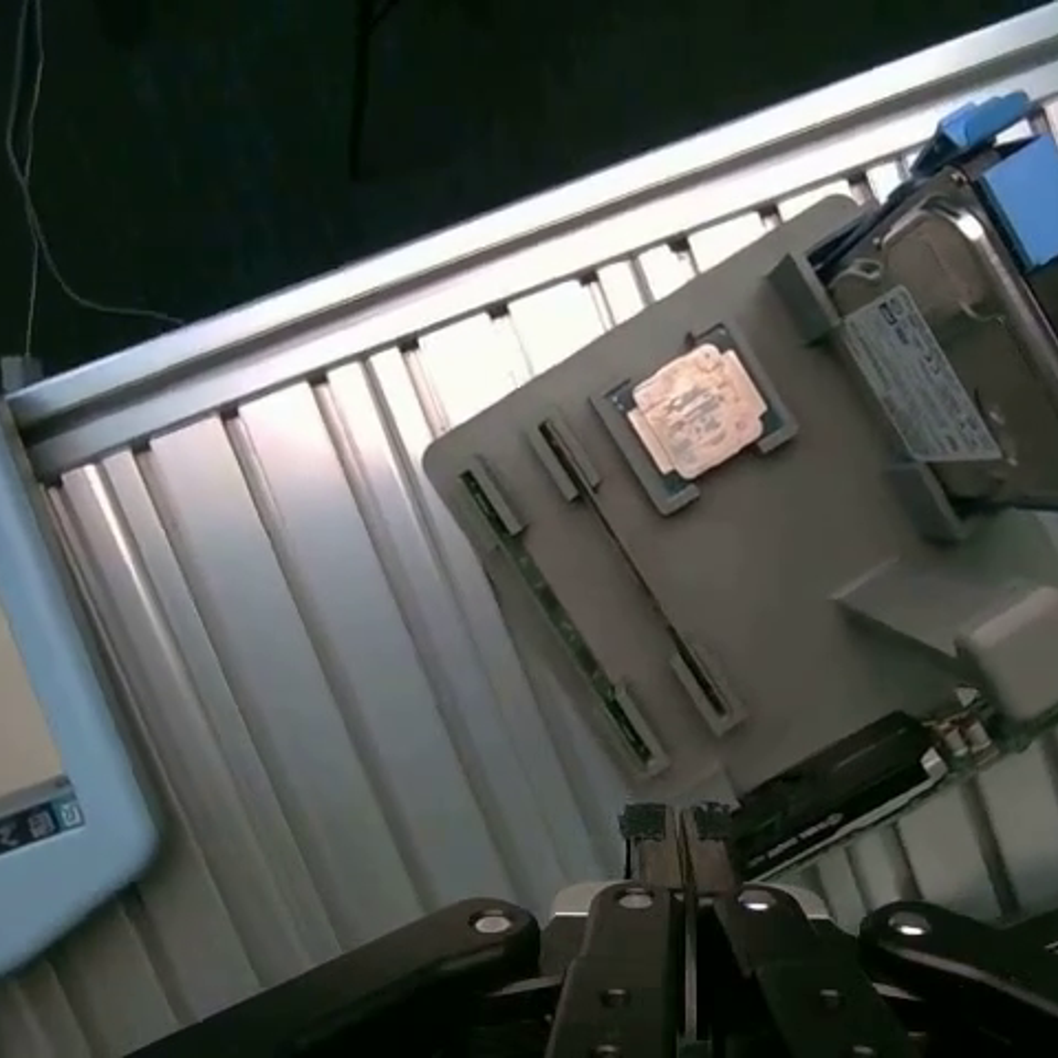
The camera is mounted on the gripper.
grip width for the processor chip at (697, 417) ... 50 millimeters
